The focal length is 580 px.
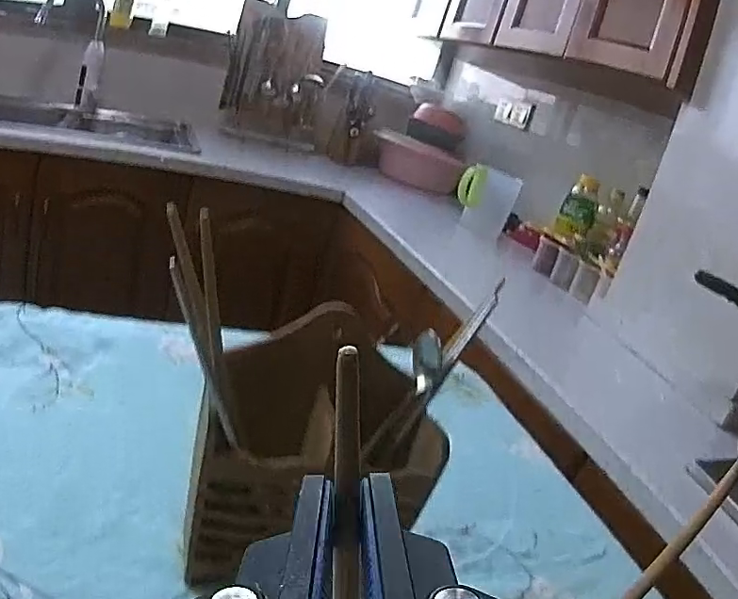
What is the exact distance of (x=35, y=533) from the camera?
323mm

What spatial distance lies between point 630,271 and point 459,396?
49.1 cm

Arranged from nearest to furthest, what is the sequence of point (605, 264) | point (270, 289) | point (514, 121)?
point (605, 264) < point (270, 289) < point (514, 121)

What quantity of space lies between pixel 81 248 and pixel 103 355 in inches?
31.67

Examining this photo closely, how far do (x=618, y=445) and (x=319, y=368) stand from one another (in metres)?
0.41

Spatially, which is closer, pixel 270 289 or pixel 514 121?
pixel 270 289

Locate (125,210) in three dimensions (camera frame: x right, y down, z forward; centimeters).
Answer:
(-54.2, -20.7, 121.9)

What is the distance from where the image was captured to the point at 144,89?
5.269 ft

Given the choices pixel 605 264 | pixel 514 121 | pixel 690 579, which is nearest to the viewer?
pixel 690 579

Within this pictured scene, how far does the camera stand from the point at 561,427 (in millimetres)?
671

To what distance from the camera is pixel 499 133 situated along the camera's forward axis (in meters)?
1.78

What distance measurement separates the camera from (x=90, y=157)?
1133 mm

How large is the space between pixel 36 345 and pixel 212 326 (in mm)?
342

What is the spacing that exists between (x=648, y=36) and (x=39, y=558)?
116.8 centimetres

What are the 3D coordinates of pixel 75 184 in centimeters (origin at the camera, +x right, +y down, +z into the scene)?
(-63.9, -26.4, 115.0)

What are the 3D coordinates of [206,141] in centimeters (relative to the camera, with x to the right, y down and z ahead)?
(-43.0, -42.9, 148.5)

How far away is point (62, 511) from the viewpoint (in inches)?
13.75

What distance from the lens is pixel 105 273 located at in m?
1.26

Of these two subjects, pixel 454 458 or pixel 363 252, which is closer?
pixel 454 458

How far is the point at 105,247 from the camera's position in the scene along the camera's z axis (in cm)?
123.8

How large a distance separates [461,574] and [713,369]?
0.62 meters

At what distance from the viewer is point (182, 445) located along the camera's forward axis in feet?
1.52

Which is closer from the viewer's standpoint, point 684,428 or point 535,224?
point 684,428
